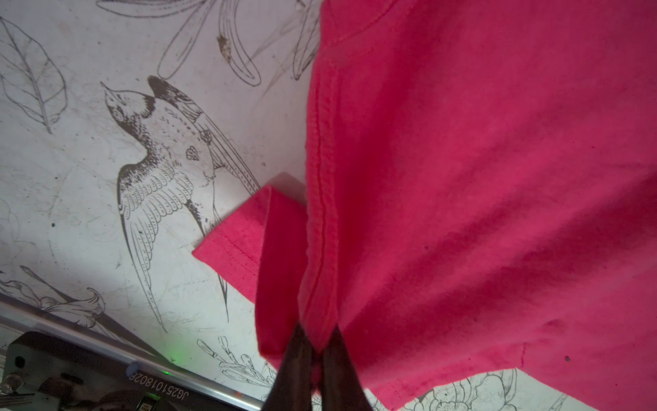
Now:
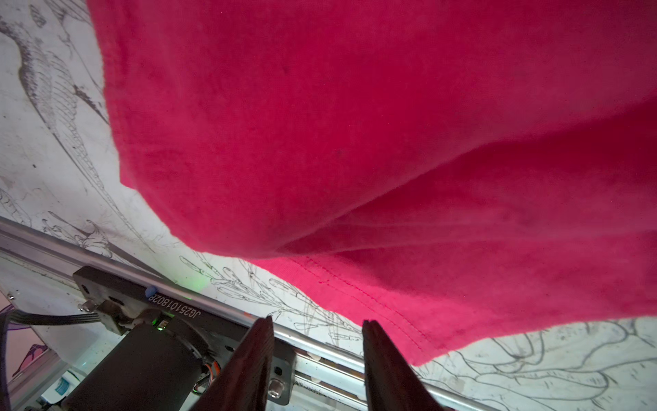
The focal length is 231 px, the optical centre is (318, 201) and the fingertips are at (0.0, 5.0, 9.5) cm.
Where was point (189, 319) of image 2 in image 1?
[178, 401]
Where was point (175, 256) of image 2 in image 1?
[191, 339]
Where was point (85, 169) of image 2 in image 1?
[137, 250]
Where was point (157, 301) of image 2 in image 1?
[140, 381]
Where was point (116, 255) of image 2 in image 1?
[101, 326]
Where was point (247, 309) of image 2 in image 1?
[244, 391]
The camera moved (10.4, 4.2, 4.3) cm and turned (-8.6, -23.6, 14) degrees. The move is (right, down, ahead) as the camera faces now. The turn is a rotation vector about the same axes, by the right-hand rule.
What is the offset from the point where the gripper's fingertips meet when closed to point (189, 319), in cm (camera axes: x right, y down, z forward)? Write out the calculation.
Match in image 1: (178, 401)
Lens distortion: small
Without the rotation = (178, 401) rotated by (8.6, 23.6, -14) degrees = (331, 343)
Disparity in x = 331 - 189 = 142 px
Pixels from centre = 331 - 318 = 13 px
Depth = (focal length * move right - pixels from centre * move ahead) / disparity = (231 * 10.4 - 13 * 4.3) / 142 = (2402.4 - 55.9) / 142 = 2346.5 / 142 = 16.5 cm
Right of the camera: about -9.2 cm
Down from the camera: about 7.9 cm
From the fingertips = (right, down, depth) - fingertips = (-9.2, 7.9, 16.5) - (0.0, 5.0, 9.5) = (-9.2, 2.9, 7.0) cm
Between the fingers? no
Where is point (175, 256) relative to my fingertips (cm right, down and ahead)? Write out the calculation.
Match in image 1: (191, 339)
Lens distortion: small
Without the rotation = (191, 339) rotated by (8.6, 23.6, -14) degrees = (327, 297)
Disparity in x = 327 - 175 = 152 px
Pixels from centre = 327 - 318 = 9 px
Depth = (focal length * move right - pixels from centre * move ahead) / disparity = (231 * 10.4 - 9 * 4.3) / 152 = (2402.4 - 38.7) / 152 = 2363.7 / 152 = 15.6 cm
Right of the camera: about -9.7 cm
Down from the camera: about 3.5 cm
From the fingertips = (right, down, depth) - fingertips = (-9.7, 3.5, 15.6) - (0.0, 5.0, 9.5) = (-9.7, -1.5, 6.1) cm
Between the fingers? no
